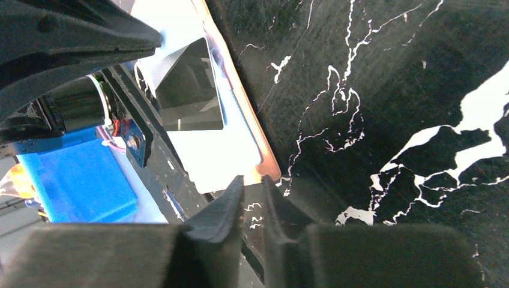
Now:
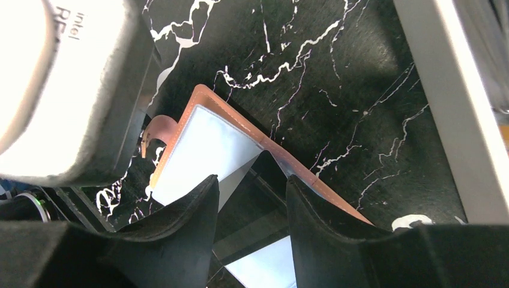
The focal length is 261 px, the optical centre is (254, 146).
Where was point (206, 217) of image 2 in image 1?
on the gripper
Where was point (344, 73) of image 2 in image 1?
out of view
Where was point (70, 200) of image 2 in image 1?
[122, 81]
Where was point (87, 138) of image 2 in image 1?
moved
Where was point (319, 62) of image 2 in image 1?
out of view
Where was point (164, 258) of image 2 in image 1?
on the gripper
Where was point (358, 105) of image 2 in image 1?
out of view
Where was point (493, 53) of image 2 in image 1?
out of view
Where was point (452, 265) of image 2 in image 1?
on the gripper
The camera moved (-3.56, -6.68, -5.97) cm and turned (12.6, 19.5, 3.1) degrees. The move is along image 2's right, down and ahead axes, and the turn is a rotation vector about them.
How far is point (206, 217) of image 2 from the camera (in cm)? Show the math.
Same point in image 1: it moves with the camera, so can't triangulate
Estimated depth ≈ 10.8 cm
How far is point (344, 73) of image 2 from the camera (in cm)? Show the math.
Same point in image 1: out of view, so can't triangulate
Estimated depth ≈ 14.4 cm
